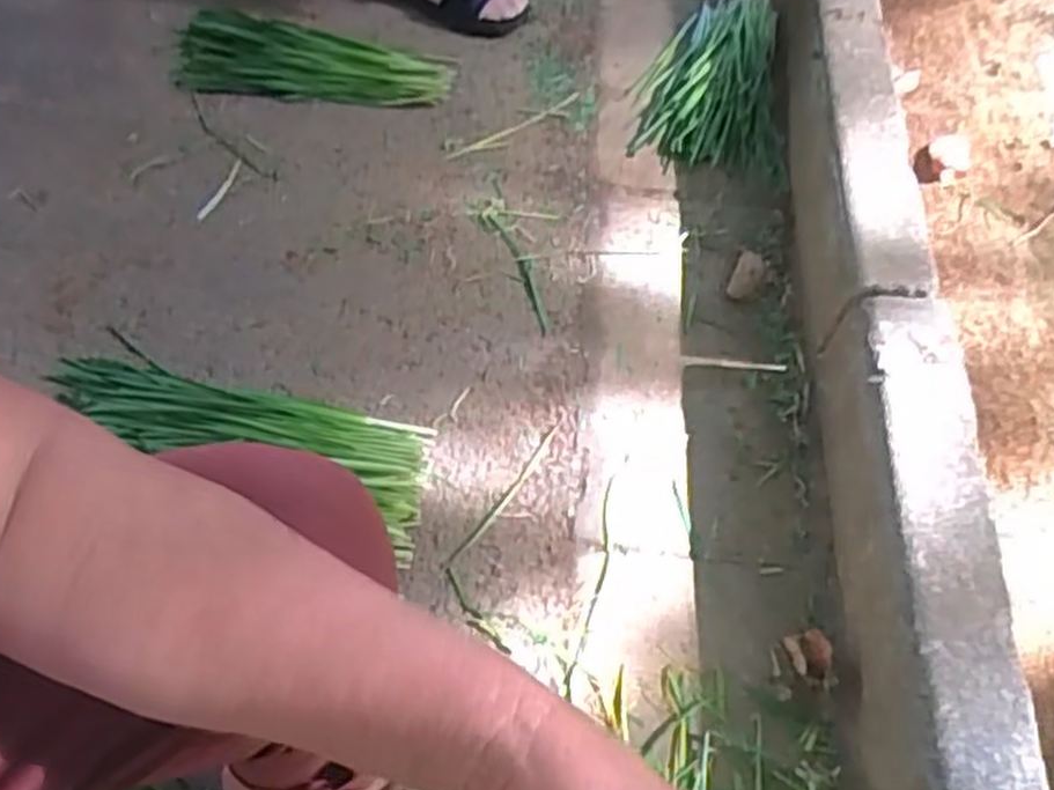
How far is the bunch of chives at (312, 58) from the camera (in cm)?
120.4
